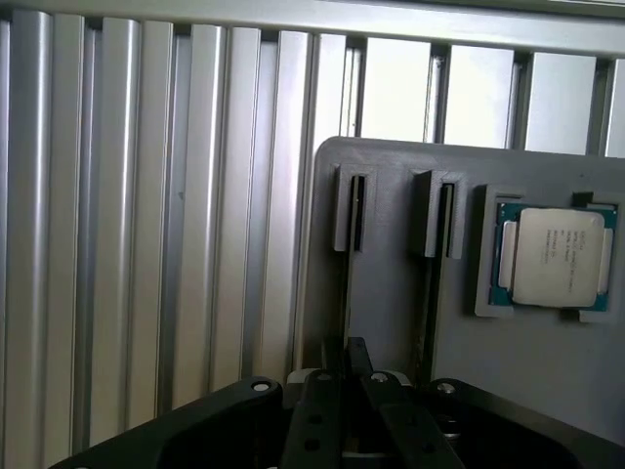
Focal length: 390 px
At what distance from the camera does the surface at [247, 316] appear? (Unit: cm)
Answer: 18.4 cm.
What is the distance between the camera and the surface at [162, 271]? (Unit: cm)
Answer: Looks like 18.1 cm.
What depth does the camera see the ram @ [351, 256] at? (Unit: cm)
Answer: I'd say 15.4 cm.
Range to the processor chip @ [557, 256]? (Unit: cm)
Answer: That's 16.3 cm.
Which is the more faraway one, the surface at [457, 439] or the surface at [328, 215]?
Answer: The more distant is the surface at [328, 215].
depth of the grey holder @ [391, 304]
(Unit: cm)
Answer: Close to 17.7 cm.
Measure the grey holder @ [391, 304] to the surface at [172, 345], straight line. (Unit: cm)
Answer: About 10.6 cm, straight-line.
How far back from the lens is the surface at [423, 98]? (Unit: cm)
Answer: That's 18.0 cm.
